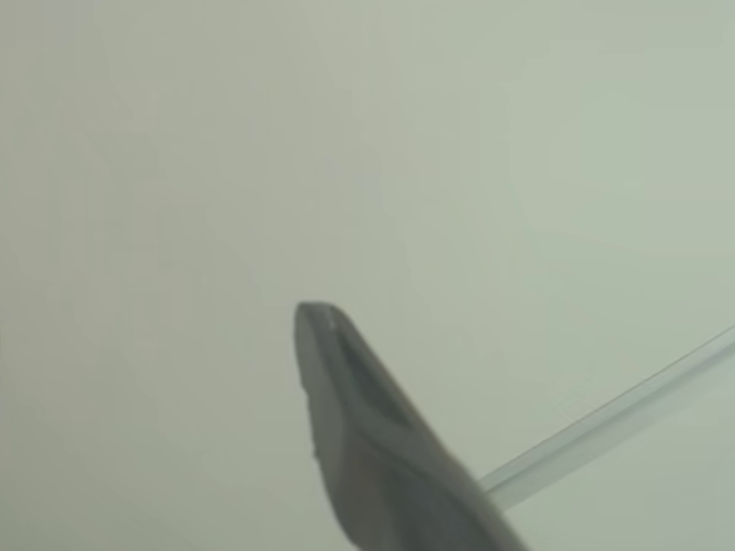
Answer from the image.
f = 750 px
For the log: distance between the point at [720, 317] and the point at [283, 15]?
Options: 65.7 centimeters | 107.2 centimeters | 175.0 centimeters | 40.3 centimeters
65.7 centimeters
Find the real distance, not the image one, between the point at [177, 81] and the point at [387, 46].
Options: 19.1 centimeters | 11.9 centimeters
19.1 centimeters
the depth at the point at [410, 215]?
Options: 78.1 centimeters | 46.5 centimeters | 131.0 centimeters | 27.7 centimeters
78.1 centimeters
Which of these two is further from the camera: the point at [720, 317], the point at [387, 46]?
Options: the point at [720, 317] | the point at [387, 46]
the point at [720, 317]
If you stretched a string from the point at [652, 338] straight to the point at [410, 215], how long would it be?
Options: 37.3 centimeters | 117.0 centimeters | 66.1 centimeters
37.3 centimeters
The point at [652, 338] — depth?
Options: 52.5 centimeters | 99.2 centimeters
99.2 centimeters
Which is farther out, the point at [111, 501] or the point at [283, 15]?
Options: the point at [111, 501] | the point at [283, 15]
the point at [111, 501]
please estimate depth for the point at [177, 81]
Options: 29.3 centimeters | 13.7 centimeters | 62.3 centimeters | 132.8 centimeters
62.3 centimeters
